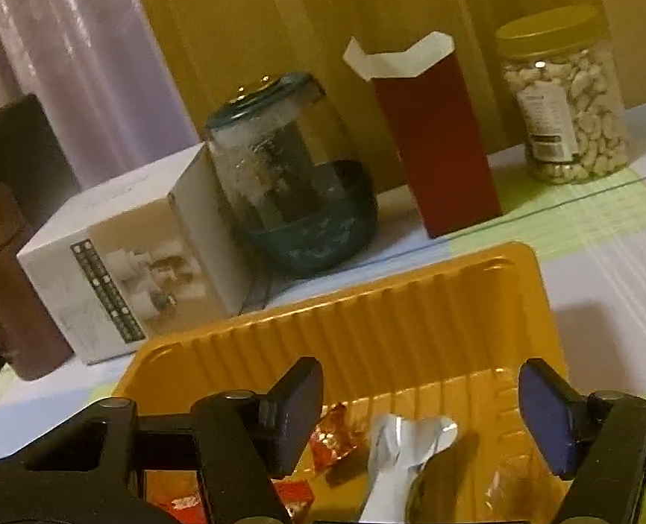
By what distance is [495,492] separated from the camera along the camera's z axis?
234 millimetres

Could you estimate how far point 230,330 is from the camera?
0.348m

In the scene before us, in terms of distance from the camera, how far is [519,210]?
442mm

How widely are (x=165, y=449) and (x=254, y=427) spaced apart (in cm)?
1.7

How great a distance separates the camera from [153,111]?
1429 mm

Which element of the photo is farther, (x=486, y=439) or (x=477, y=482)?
(x=486, y=439)

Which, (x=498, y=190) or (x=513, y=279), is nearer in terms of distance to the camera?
(x=513, y=279)

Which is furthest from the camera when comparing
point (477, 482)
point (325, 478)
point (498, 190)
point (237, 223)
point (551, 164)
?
point (237, 223)

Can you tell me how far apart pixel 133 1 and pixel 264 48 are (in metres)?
1.018

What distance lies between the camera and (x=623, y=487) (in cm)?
6.2

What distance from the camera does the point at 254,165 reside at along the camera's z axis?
450mm

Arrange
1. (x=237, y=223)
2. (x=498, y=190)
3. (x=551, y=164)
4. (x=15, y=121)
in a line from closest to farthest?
(x=551, y=164)
(x=498, y=190)
(x=237, y=223)
(x=15, y=121)

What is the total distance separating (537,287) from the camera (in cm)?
25.2

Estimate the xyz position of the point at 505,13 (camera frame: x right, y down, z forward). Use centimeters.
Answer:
(17.0, -24.2, 48.2)

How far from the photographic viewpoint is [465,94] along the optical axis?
396 millimetres

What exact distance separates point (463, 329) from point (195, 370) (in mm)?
179

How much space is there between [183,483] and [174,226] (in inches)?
8.09

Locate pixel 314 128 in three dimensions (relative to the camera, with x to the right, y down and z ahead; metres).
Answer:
(-0.009, -0.109, 0.450)

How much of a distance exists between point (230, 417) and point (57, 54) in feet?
5.272

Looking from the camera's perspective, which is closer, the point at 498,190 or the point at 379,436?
the point at 379,436

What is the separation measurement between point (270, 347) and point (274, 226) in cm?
15.2

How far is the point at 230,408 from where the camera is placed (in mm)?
96

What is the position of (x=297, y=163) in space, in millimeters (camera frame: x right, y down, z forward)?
(-22, -79, 451)
